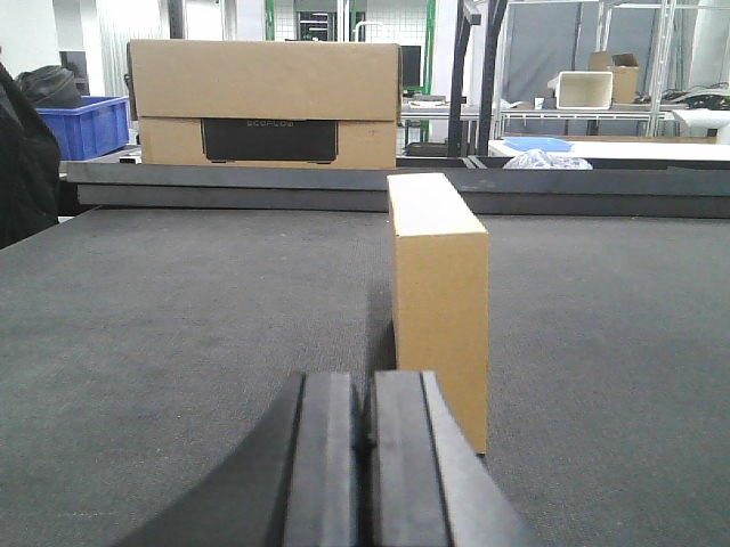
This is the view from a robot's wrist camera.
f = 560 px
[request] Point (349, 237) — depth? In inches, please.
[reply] I'd say 33.4 inches.
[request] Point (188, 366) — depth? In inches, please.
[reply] I'd say 18.7 inches.
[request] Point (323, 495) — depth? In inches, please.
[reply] I'd say 3.0 inches.
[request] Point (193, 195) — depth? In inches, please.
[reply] I'd say 40.1 inches.
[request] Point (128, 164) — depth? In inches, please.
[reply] I'd say 39.6 inches.
